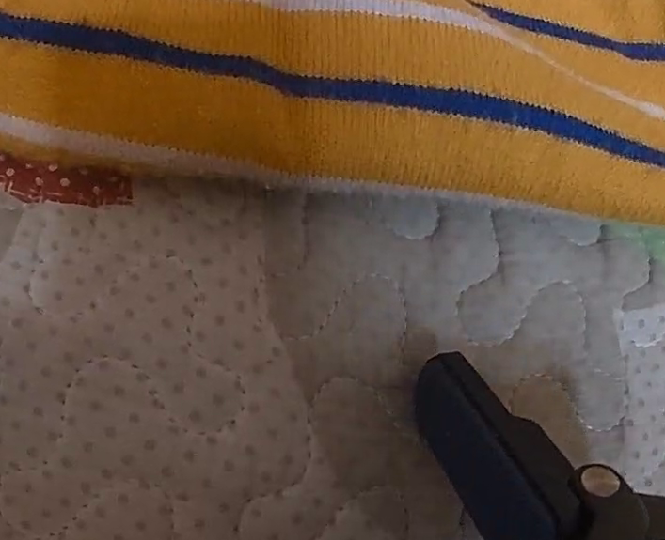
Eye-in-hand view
So how far away from us is the surface at column 144, row 83 in this picture, in m? Tell me briefly. Maybe 0.104 meters.
So how far away from us is the surface at column 631, row 340 in this picture, in m? Tell me briefly. Maybe 0.131 meters.
So how far away from us is the surface at column 304, row 211 in this picture, in m? Tell me briefly. Maybe 0.128 meters.
So how far away from us is the surface at column 307, row 175 in this picture, in m? Tell me briefly. Maybe 0.114 meters.
So how far away from us is the surface at column 546, row 297 in this picture, in m? Tell me briefly. Maybe 0.131 meters.
